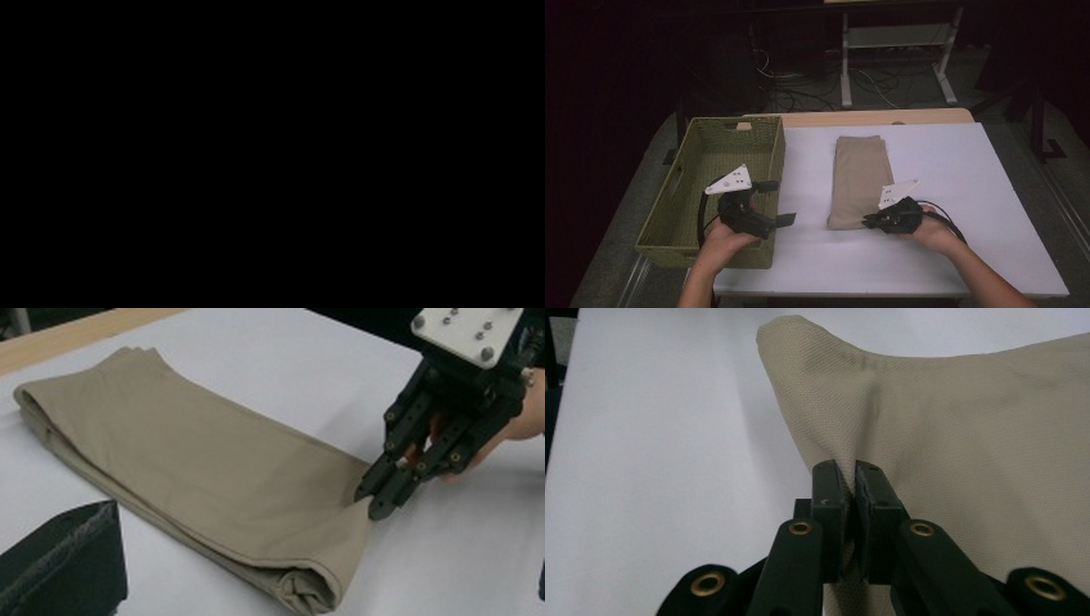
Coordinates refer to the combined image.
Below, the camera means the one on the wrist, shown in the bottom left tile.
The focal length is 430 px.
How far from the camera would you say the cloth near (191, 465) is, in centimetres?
About 35.2 centimetres.

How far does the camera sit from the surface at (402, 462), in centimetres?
About 30.9 centimetres.

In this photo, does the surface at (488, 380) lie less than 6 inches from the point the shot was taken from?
No.

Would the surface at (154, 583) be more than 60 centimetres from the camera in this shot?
No.

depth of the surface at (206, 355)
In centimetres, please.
About 51.3 centimetres.

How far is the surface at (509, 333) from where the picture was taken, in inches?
About 8.9 inches.

